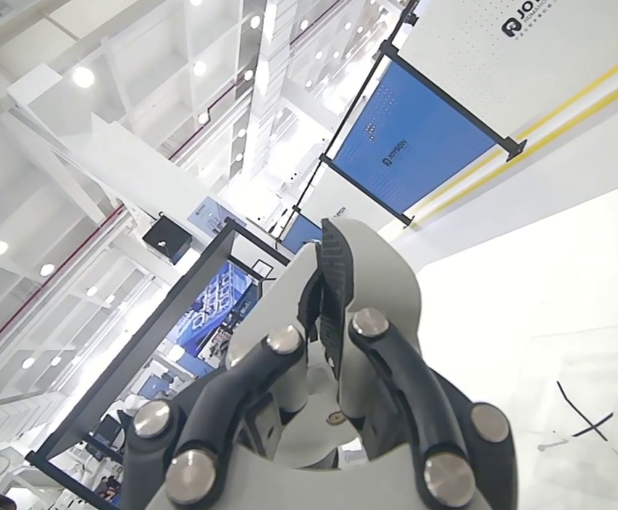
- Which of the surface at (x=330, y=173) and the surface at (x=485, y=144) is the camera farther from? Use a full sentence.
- When the surface at (x=330, y=173) and the surface at (x=485, y=144) are compared by camera distance, the farther is the surface at (x=330, y=173).
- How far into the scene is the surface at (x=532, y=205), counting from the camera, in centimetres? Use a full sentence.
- The depth of the surface at (x=532, y=205) is 159 centimetres.
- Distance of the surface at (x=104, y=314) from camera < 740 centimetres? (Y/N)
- Y
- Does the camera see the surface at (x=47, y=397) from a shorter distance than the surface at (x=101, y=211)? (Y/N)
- N
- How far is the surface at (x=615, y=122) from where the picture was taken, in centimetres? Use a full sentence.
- Judging by eye, the surface at (x=615, y=122) is 136 centimetres from the camera.
